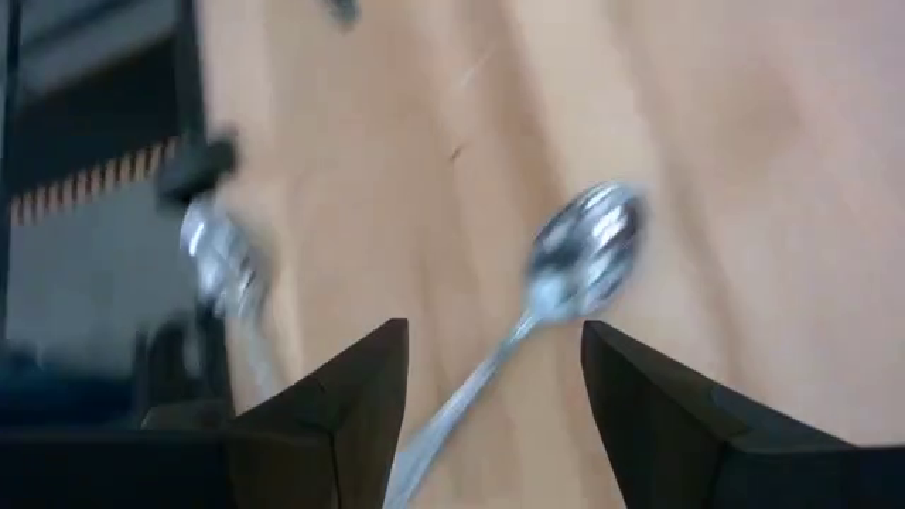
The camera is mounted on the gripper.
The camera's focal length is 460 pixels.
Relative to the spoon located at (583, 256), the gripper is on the left.
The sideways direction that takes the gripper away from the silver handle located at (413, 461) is right.
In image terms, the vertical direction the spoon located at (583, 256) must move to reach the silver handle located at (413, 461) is down.
